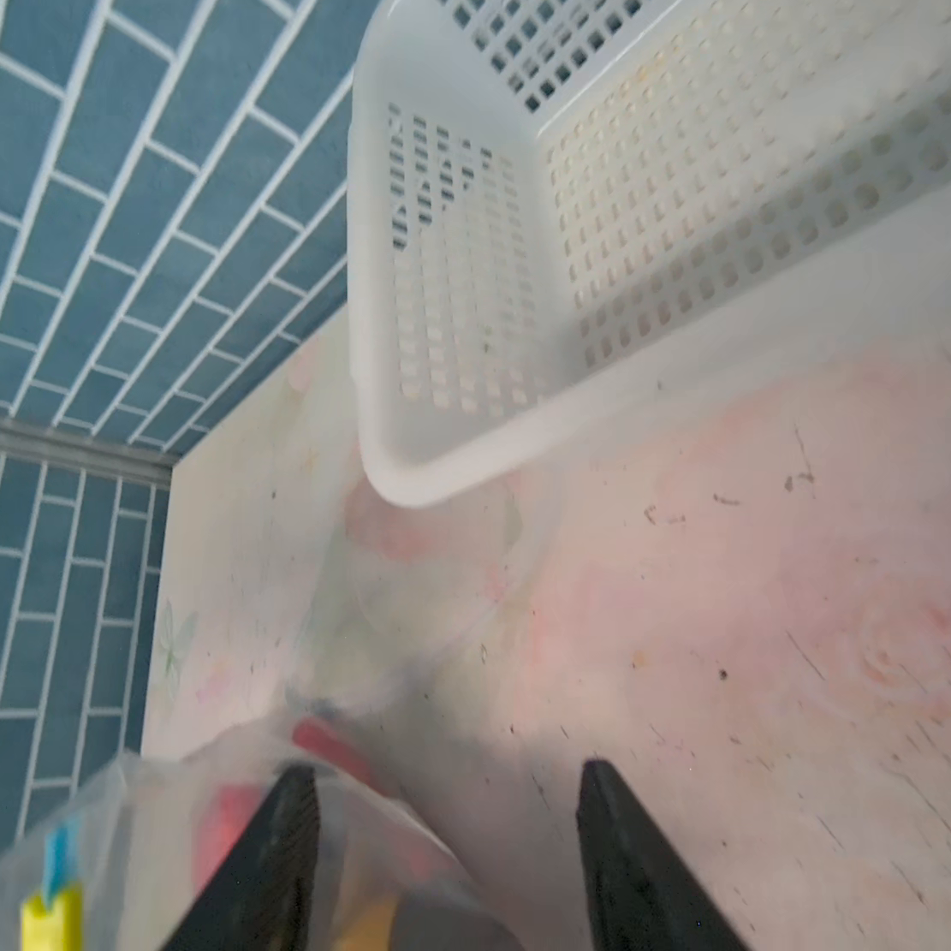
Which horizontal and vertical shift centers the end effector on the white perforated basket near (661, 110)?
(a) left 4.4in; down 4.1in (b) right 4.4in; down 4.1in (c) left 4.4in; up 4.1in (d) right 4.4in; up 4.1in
d
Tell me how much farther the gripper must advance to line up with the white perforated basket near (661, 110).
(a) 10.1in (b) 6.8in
a
